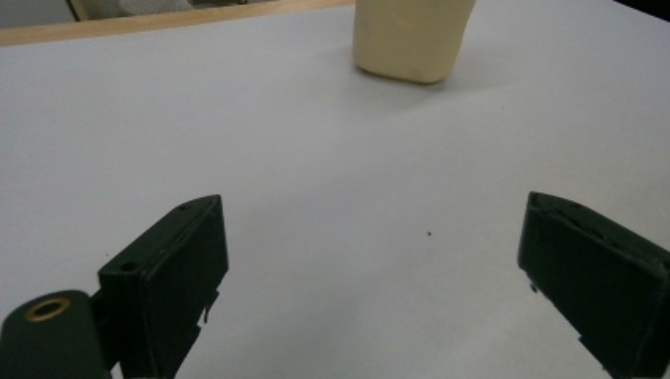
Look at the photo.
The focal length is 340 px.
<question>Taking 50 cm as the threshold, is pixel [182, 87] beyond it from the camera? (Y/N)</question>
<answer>N</answer>
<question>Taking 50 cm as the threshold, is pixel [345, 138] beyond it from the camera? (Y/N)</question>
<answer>N</answer>
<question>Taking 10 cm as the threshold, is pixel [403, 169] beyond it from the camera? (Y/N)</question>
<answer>Y</answer>
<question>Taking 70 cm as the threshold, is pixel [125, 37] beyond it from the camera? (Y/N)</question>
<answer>N</answer>
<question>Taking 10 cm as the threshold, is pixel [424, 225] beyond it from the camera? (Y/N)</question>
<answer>Y</answer>
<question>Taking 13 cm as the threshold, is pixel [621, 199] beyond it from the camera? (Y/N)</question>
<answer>Y</answer>
